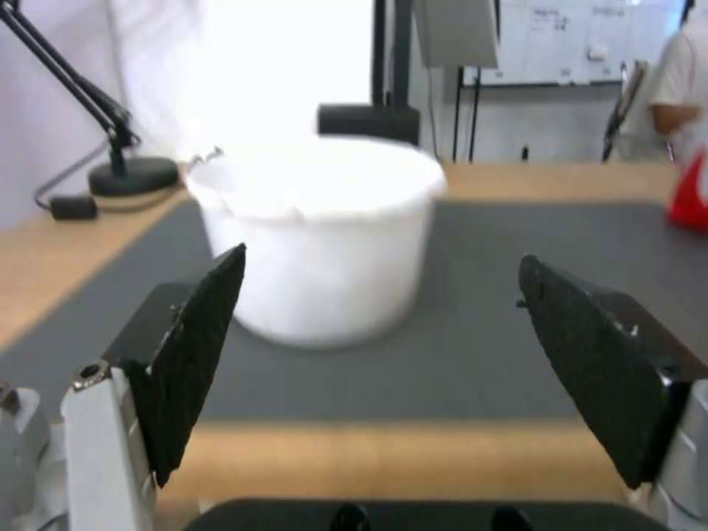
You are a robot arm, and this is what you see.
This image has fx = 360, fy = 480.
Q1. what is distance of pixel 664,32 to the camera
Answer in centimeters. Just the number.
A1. 274.2

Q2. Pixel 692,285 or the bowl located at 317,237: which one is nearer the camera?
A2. bowl located at 317,237

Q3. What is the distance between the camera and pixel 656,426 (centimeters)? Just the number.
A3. 7.3

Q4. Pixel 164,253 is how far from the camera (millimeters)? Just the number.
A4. 440

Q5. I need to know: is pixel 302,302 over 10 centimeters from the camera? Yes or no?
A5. Yes

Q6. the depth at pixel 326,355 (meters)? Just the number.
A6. 0.293

